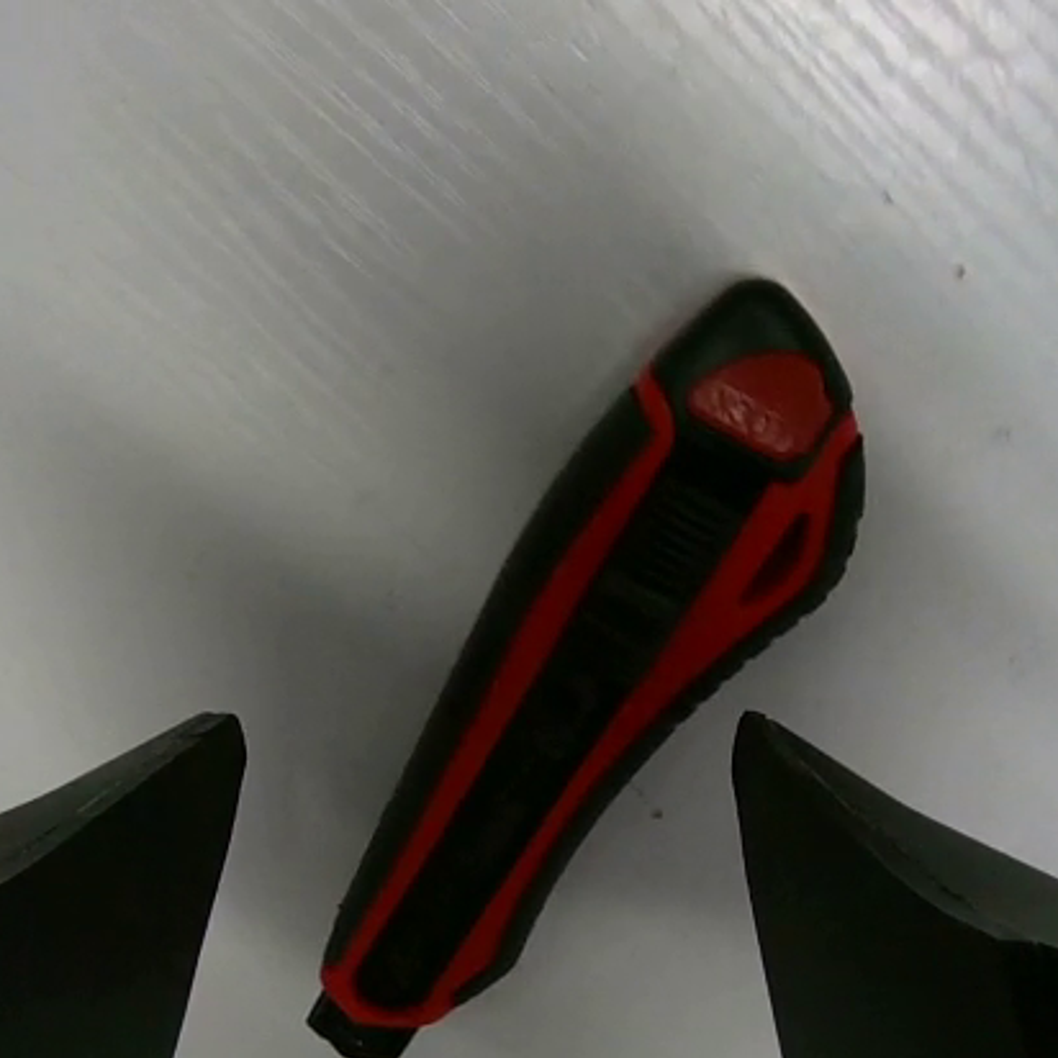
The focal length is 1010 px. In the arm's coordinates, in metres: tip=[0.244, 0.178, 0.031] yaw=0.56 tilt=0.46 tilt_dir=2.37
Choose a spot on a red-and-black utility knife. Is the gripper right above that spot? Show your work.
Red-and-black utility knife: at (604, 668)
Spot straight below the gripper: (486, 736)
Error right in the picture: about 0.018 m
Error up in the picture: about 0.014 m
Picture right, in the arm's axes = (cos(yaw), sin(yaw)) = (cos(0.56), sin(0.56)) = (0.847, 0.531)
Picture up, in the arm's axes = (-sin(yaw), cos(yaw)) = (-0.531, 0.847)
Move = error right * picture right + error up * picture up = 0.018 * (0.847, 0.531) + 0.014 * (-0.531, 0.847) = (0.008, 0.021) m
New position = tip + move = (0.244, 0.178) + (0.008, 0.021) = (0.252, 0.199) m
Distance to move = sqrt(0.008^2 + 0.021^2) = 0.022 m
Lined up (within 0.02 m)? 0.022 >= 0.02, so no
